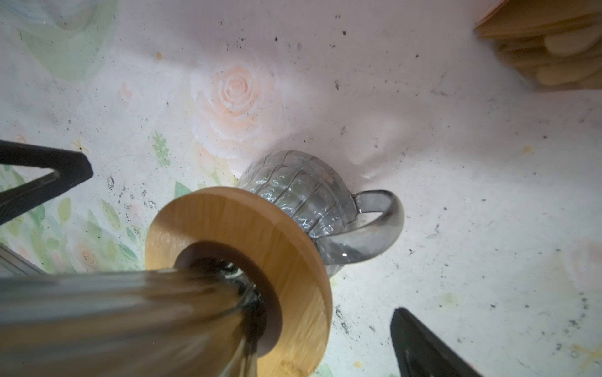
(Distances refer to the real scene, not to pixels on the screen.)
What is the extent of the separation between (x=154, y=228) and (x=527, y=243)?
235mm

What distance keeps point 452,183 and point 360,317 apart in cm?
13.9

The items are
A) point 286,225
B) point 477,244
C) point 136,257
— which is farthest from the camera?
point 136,257

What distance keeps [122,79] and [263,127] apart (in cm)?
16.9

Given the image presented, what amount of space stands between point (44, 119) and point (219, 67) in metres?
0.286

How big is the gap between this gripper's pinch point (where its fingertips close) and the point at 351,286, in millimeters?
122

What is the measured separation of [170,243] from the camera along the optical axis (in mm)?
101

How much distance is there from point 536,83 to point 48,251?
26.04 inches

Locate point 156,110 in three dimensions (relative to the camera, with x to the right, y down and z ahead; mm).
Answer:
(-144, -87, 219)

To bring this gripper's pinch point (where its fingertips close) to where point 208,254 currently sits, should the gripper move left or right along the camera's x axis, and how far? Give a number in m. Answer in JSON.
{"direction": "left", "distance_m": 0.037}

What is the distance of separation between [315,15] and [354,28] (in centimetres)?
3.0

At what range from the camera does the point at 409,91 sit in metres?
0.145

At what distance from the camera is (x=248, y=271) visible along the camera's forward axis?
0.291 ft

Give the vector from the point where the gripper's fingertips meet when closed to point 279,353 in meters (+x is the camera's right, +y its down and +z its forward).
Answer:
(-0.006, 0.014, 0.001)

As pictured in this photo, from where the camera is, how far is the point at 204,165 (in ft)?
0.714

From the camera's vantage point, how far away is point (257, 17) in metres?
0.164

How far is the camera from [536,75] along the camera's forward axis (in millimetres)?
115

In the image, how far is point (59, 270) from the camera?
39.1cm

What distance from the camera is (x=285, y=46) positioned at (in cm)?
16.3

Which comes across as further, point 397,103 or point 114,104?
point 114,104

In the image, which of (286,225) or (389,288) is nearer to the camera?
(286,225)

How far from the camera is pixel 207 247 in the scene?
9.3cm

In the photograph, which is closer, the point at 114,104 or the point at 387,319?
the point at 387,319

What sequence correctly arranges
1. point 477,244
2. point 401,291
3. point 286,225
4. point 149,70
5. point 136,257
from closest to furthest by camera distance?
point 286,225
point 477,244
point 401,291
point 149,70
point 136,257

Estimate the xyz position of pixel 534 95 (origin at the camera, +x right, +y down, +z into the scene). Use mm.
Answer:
(142, -58, 125)

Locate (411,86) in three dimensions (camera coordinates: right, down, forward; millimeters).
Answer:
(79, -72, 144)

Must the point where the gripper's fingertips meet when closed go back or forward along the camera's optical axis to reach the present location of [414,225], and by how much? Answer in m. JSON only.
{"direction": "forward", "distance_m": 0.073}
